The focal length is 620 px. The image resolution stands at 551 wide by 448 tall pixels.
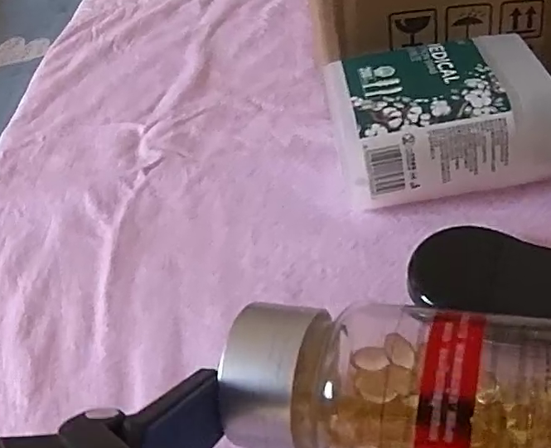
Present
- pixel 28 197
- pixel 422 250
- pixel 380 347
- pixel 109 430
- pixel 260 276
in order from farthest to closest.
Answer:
pixel 28 197 > pixel 260 276 > pixel 422 250 > pixel 380 347 > pixel 109 430

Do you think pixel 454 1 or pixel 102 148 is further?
pixel 102 148

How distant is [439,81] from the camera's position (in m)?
0.217

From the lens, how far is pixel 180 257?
23.4 cm

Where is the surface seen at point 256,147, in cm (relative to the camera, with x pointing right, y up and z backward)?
(-0.9, 3.4, -27.6)

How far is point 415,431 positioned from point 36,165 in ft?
0.817

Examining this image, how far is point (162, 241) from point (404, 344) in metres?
0.137

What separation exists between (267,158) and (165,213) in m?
0.050

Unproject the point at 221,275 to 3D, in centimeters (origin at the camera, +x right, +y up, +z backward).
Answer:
(-2.0, -1.8, -22.3)

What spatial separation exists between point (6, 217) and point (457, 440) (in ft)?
0.770

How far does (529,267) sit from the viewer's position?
18.2 centimetres

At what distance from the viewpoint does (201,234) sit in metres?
0.241

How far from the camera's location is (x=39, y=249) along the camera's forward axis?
0.834 feet

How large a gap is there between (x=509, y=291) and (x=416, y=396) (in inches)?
2.90

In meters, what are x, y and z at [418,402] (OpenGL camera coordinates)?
(0.028, -0.036, -0.119)

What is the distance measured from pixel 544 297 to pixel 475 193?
0.217 ft

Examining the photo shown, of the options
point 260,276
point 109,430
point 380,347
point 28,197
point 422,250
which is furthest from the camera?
point 28,197

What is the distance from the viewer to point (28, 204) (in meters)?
0.278

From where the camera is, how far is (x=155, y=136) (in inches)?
11.71

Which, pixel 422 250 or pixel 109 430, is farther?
pixel 422 250

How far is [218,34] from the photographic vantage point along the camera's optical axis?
1.229ft

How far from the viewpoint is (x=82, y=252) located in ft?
0.808

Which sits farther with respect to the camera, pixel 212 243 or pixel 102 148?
pixel 102 148
